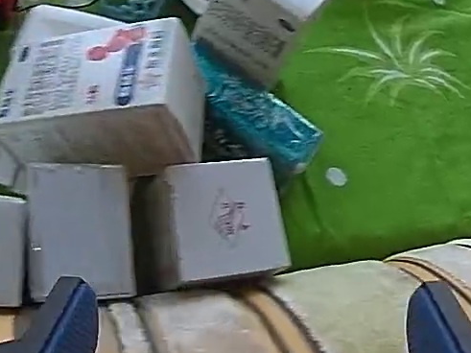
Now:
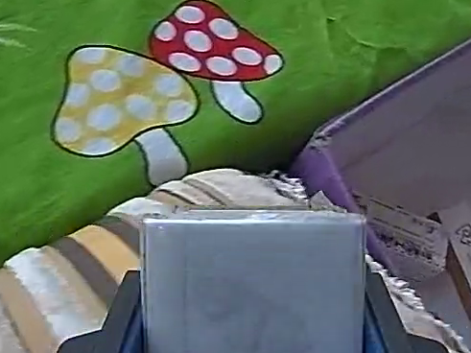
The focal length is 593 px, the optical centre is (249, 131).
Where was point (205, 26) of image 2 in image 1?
out of view
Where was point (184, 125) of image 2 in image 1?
out of view
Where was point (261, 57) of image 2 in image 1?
out of view
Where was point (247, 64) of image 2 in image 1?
out of view
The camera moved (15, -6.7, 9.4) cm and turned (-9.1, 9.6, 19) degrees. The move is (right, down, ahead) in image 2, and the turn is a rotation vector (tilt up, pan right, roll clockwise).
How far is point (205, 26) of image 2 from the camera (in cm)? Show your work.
Match in image 1: out of view, so can't triangulate
Depth ≈ 28.6 cm
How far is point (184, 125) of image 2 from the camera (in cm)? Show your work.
Match in image 1: out of view, so can't triangulate
Depth ≈ 25.3 cm
